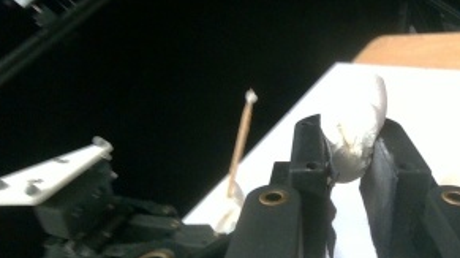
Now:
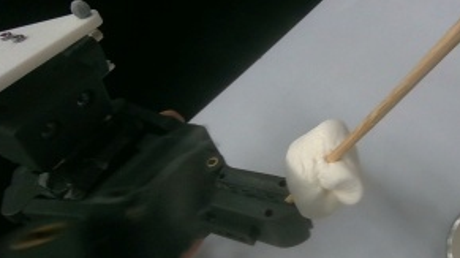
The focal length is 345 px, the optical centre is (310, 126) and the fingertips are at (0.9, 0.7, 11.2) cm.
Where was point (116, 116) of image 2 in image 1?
[115, 205]
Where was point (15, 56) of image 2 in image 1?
[63, 172]
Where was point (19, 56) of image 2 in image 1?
[66, 172]
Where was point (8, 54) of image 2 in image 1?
[60, 171]
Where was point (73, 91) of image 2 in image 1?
[93, 189]
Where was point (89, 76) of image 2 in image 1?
[102, 181]
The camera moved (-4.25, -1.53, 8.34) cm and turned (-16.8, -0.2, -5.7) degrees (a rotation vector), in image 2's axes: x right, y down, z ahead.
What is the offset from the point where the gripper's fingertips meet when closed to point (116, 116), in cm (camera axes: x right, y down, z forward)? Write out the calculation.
In image 1: (115, 205)
Lens distortion: too large to triangulate
Depth by eye ~ 16.8 cm
Right of the camera ~ -9.6 cm
Down from the camera ~ -0.5 cm
Offset = (right, down, depth) - fingertips = (-9.6, -0.5, 16.8) - (0.9, 0.7, 11.2) = (-10.5, -1.2, 5.6) cm
Is that point where the fingertips would close? no
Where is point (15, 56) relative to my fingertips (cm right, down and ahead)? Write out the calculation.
In image 1: (63, 172)
Lens distortion: small
Without the rotation = (63, 172) rotated by (16.8, 0.2, 5.7) degrees = (63, 45)
Parallax in x = 63 - 15 = 48 px
Pixels from centre = 63 - 310 = -247 px
Depth = (focal length * move right - pixels from centre * move ahead) / parallax = (345 * (-4.25) - (-247) * 8.34) / 48 = (-1466.25 - (-2059.98)) / 48 = 593.73 / 48 = 12.4 cm
Right of the camera ~ -10.8 cm
Down from the camera ~ -2.5 cm
Offset = (right, down, depth) - fingertips = (-10.8, -2.5, 12.4) - (0.9, 0.7, 11.2) = (-11.7, -3.2, 1.2) cm
Is that point where the fingertips would close? no
